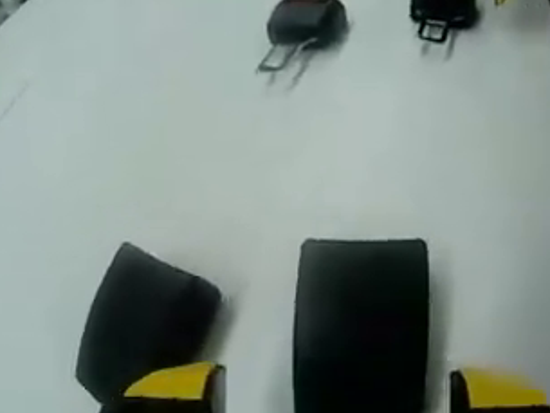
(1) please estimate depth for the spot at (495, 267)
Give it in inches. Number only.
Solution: 5.9
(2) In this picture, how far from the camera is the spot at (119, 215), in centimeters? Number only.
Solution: 22.1
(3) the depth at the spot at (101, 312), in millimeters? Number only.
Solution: 156
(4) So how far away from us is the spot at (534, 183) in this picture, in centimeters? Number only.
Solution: 16.5
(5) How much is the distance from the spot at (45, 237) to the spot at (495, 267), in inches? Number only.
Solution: 10.6
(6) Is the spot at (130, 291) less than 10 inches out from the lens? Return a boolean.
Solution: True
